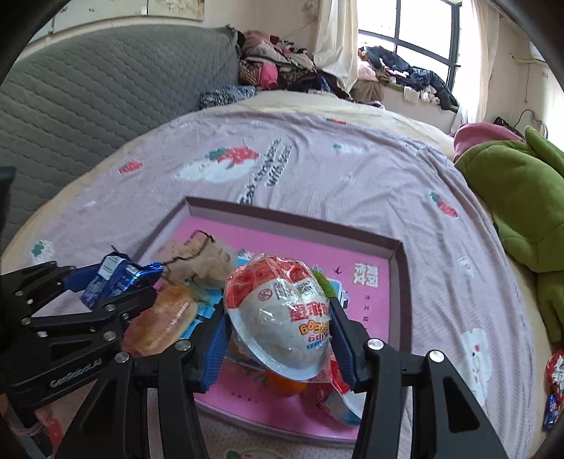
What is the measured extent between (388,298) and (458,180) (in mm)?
426

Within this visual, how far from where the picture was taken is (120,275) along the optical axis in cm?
12.8

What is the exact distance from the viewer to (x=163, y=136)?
53.8 centimetres

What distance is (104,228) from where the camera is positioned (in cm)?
27.6

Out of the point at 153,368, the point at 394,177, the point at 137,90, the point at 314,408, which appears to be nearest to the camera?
the point at 153,368

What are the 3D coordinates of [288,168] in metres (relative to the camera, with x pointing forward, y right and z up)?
(0.392, 0.015, 0.149)

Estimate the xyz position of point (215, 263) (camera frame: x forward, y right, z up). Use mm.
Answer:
(189, -58, -14)

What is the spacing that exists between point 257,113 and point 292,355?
0.75 m

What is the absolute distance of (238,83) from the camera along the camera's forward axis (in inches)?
48.29

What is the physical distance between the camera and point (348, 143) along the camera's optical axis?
49.1 centimetres

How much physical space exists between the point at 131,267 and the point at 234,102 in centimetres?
113.6

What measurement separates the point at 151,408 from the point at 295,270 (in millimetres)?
183

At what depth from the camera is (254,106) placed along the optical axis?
2.735ft

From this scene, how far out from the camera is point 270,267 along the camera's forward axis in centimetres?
10.6

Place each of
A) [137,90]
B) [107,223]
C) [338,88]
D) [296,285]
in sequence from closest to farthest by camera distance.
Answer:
[296,285]
[107,223]
[137,90]
[338,88]

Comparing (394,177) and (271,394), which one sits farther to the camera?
(394,177)

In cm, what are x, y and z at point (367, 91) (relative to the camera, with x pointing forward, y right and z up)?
(175.3, 94.2, 167.2)

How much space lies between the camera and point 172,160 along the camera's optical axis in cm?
42.0

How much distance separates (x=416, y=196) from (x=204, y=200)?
37.5 cm

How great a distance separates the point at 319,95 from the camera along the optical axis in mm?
1147

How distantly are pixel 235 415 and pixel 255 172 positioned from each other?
1.202 feet

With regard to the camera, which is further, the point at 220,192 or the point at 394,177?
the point at 394,177
